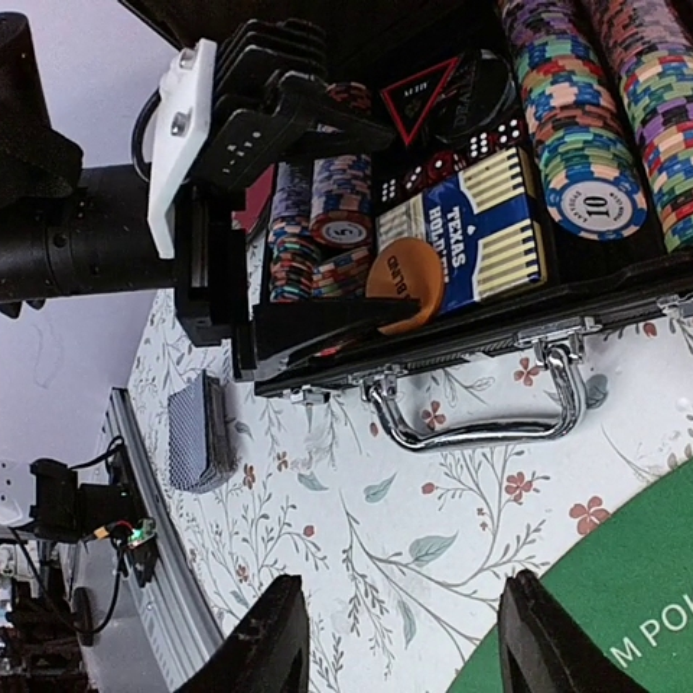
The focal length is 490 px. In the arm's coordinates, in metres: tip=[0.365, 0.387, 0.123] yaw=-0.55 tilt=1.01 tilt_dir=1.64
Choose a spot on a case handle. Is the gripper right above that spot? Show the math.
Case handle: pixel (559, 357)
Spot straight below the gripper: (595, 539)
Gap right in the image ~ 0.001 m
Gap up in the image ~ 0.069 m
Image right, in the arm's axes = (cos(yaw), sin(yaw)) = (cos(-0.55), sin(-0.55)) = (0.853, -0.523)
Image up, in the arm's axes = (-sin(yaw), cos(yaw)) = (0.523, 0.853)
Move = gap right * image right + gap up * image up = 0.001 * (0.853, -0.523) + 0.069 * (0.523, 0.853) = (0.037, 0.058) m
New position = tip + move = (0.365, 0.387) + (0.037, 0.058) = (0.402, 0.445) m
Length of the move = sqrt(0.037**2 + 0.058**2) = 0.069 m
Lined up (within 0.02 m)? 0.069 >= 0.02, so no
